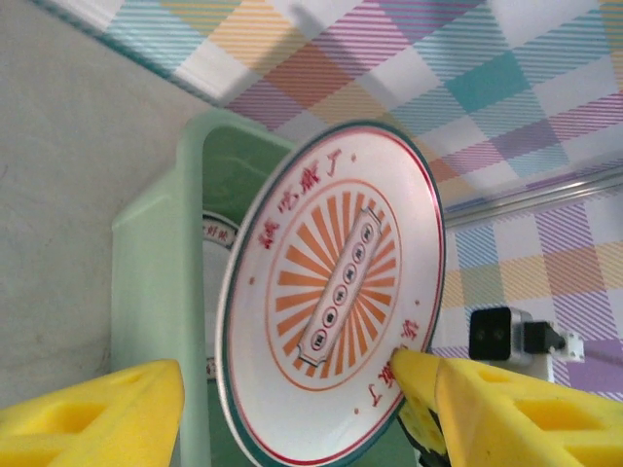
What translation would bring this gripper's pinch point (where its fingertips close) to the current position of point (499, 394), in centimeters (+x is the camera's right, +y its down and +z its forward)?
(3.5, -0.6, -2.3)

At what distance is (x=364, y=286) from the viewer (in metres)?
0.22

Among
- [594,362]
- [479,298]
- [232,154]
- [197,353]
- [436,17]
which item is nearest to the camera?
[197,353]

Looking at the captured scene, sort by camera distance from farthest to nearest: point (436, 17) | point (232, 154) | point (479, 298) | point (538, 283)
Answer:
point (479, 298) → point (538, 283) → point (436, 17) → point (232, 154)

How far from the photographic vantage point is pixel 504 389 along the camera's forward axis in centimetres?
7.2

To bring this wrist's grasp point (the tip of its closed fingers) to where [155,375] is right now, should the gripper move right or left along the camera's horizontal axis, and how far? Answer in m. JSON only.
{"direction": "left", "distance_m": 0.032}

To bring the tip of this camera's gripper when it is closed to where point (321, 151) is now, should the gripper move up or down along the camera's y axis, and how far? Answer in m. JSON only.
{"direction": "up", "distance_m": 0.071}

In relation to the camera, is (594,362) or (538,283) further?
(538,283)

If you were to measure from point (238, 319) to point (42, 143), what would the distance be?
0.34 meters

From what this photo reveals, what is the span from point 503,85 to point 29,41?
0.57 metres

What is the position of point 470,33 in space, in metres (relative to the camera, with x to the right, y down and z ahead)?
(0.194, -0.237, 0.445)

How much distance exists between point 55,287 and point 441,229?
0.34 meters

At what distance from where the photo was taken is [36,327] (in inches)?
12.90

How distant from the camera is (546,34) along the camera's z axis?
44.4 centimetres

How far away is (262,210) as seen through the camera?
143mm

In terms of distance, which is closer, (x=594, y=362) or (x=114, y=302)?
(x=114, y=302)

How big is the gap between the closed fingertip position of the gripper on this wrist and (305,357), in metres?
0.10

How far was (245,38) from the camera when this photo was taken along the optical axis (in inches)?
17.90

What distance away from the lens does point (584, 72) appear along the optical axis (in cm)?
49.8

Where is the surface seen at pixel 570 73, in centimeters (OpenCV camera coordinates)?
(35.1, -21.4, 50.0)

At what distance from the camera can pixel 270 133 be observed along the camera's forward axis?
328mm

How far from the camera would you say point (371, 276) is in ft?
0.73

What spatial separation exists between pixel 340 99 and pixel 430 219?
363mm

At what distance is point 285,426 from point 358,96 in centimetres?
47.7

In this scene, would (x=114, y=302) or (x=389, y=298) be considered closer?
(x=389, y=298)

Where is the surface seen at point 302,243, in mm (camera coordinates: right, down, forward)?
(-2, 4, 173)

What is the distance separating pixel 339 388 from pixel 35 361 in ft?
0.90
